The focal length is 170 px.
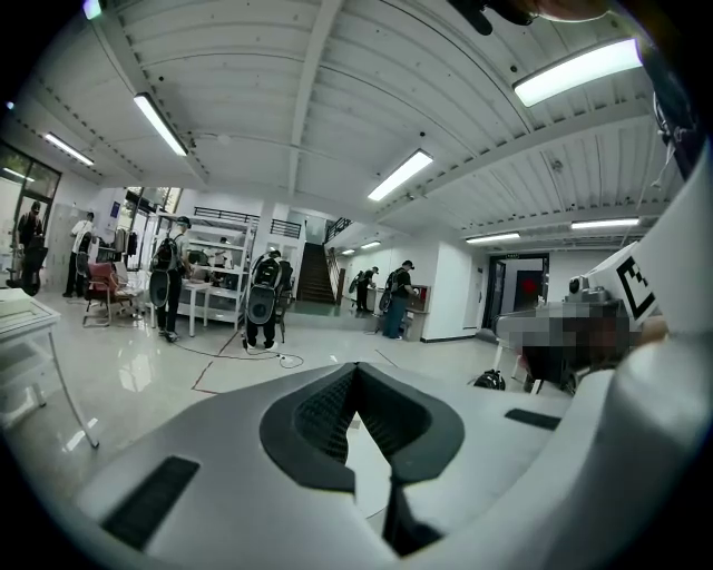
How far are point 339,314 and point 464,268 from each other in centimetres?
350.2

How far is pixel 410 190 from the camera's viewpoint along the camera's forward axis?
2697 millimetres

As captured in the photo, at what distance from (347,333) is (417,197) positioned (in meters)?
2.994

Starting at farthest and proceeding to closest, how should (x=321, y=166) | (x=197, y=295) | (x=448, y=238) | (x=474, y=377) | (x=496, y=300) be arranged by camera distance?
(x=496, y=300)
(x=448, y=238)
(x=197, y=295)
(x=321, y=166)
(x=474, y=377)

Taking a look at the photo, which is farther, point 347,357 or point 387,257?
point 387,257

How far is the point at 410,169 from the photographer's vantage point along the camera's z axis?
1615 millimetres

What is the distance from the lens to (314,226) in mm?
5907

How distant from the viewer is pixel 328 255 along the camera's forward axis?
5604mm

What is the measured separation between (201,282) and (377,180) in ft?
11.330

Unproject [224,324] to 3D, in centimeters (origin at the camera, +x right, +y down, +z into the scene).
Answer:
(-236.1, 78.8, 260.5)

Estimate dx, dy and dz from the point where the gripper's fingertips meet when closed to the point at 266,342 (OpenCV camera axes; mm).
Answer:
(-1213, 800, 2026)

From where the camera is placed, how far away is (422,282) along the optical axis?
389.0cm

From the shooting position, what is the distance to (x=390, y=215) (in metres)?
3.405

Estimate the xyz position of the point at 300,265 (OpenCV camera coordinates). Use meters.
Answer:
(-1.674, -0.532, 5.220)

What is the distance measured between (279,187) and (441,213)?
11.613 feet

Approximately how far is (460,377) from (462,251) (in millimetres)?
3243

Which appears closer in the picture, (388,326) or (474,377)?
(474,377)

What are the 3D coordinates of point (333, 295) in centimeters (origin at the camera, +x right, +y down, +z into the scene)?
(-61.9, 44.7, 546.4)

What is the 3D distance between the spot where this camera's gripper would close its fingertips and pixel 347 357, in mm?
2539

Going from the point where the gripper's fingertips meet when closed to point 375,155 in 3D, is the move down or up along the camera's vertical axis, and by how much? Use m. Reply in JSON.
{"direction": "up", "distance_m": 1.807}

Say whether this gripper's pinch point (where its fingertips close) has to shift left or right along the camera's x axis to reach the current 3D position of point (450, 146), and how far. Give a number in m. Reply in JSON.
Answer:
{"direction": "right", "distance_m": 1.165}

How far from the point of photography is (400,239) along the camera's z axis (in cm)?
480.2

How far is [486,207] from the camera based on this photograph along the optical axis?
252.5 centimetres

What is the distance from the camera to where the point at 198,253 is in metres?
2.350

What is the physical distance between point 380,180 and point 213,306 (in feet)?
13.522

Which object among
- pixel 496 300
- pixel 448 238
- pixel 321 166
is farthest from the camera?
pixel 496 300
